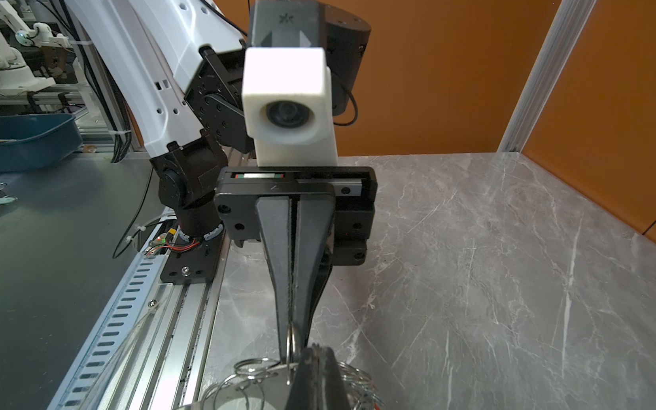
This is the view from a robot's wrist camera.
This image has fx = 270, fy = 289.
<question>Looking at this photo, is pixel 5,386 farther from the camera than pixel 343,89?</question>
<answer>yes</answer>
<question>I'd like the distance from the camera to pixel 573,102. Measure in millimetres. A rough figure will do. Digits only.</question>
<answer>635</answer>
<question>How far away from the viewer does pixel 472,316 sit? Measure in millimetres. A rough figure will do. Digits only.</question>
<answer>341</answer>
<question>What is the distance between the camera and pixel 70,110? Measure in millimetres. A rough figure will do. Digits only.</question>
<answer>875</answer>
